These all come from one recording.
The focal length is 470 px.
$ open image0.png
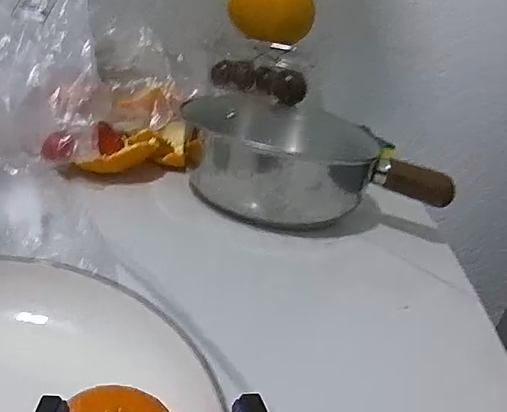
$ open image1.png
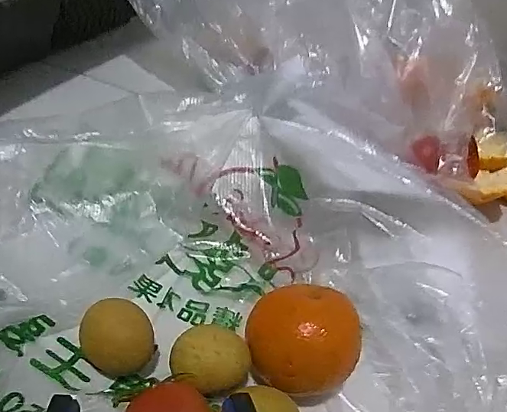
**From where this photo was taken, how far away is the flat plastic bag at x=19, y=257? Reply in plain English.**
I'd say 17.3 centimeters.

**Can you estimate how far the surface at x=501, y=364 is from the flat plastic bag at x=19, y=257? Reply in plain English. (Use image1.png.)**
20.0 centimeters

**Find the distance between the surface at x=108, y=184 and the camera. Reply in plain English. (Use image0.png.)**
Depth: 37.6 centimeters.

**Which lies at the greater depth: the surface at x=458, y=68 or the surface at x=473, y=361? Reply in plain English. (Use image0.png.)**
The surface at x=458, y=68 is the farther one.

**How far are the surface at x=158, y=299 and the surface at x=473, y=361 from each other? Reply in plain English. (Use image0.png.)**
19.4 centimeters or so.

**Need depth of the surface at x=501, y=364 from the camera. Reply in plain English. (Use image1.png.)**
I'd estimate 16.3 centimeters.

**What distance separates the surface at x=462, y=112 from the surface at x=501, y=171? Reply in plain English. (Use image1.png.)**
Straight line: 6.0 centimeters.

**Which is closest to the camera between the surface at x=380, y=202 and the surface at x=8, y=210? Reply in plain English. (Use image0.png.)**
It looks like the surface at x=8, y=210 is nearer.

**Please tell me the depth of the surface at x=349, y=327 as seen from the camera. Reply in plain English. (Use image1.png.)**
About 15.2 centimeters from the camera.

